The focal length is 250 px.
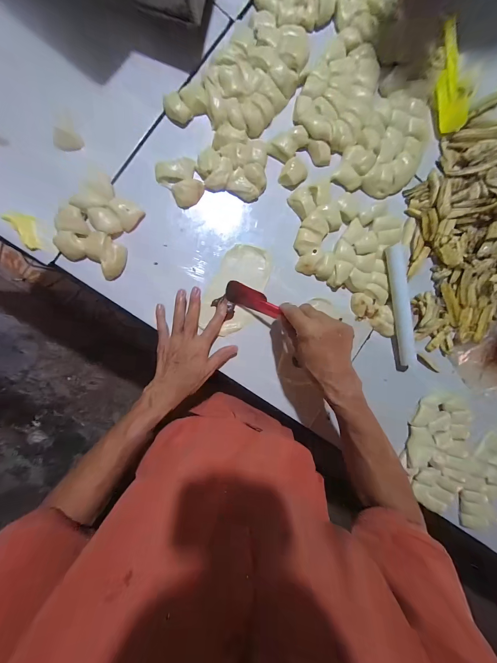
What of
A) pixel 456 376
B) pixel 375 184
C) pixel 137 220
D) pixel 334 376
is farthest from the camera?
pixel 456 376

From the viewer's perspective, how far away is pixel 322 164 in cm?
42.8

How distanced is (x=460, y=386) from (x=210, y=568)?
537mm

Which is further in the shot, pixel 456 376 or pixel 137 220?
pixel 456 376

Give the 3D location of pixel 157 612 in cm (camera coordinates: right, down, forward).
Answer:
(-6.2, 19.3, 16.8)

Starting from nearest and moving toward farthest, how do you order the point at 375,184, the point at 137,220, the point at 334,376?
the point at 334,376
the point at 137,220
the point at 375,184

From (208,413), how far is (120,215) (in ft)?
1.144

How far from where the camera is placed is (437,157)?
0.453 metres

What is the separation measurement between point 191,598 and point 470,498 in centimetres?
59.7

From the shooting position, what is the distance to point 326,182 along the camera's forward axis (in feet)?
1.393

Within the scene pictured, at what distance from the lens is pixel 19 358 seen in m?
0.710

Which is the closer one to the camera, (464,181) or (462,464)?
(464,181)

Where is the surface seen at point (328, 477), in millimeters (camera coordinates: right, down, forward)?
(136, 249, 419)

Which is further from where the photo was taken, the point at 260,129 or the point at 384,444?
the point at 260,129

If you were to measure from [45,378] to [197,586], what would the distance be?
2.383 feet

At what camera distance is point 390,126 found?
1.420ft

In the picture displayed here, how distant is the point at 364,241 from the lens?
0.430 meters

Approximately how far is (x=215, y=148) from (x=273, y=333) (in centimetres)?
31.6

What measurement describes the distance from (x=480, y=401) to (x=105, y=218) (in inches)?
29.84

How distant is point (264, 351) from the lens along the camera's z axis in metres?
0.491

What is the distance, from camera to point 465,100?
0.427 metres

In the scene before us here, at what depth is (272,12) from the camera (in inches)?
15.94

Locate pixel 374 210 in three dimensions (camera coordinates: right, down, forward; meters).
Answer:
(0.219, -0.211, 0.427)
